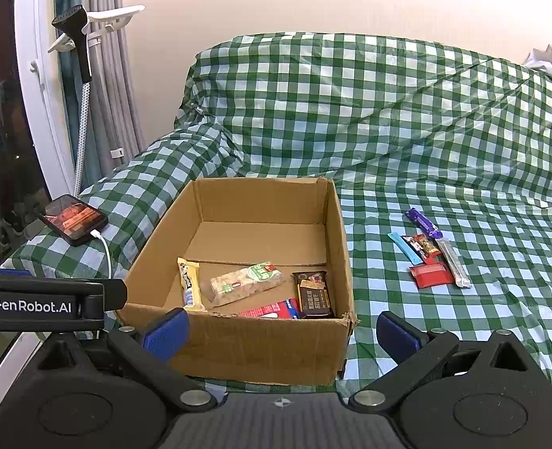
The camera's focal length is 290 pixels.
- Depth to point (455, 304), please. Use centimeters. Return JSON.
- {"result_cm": 42.9}
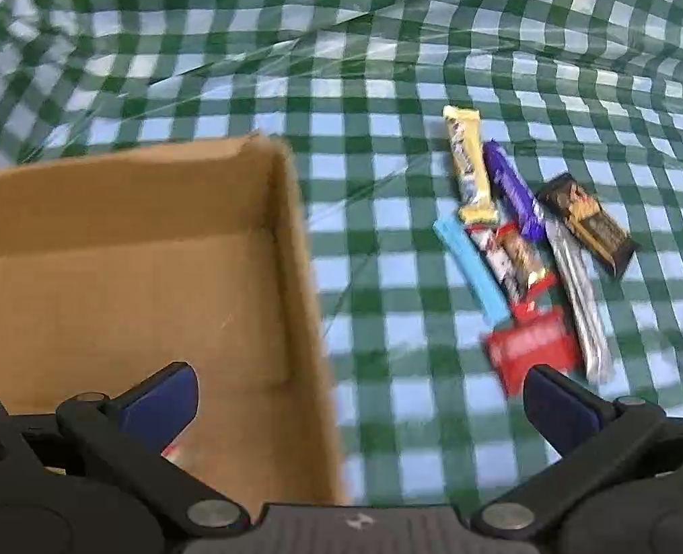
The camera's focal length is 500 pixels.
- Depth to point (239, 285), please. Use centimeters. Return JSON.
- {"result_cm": 38.2}
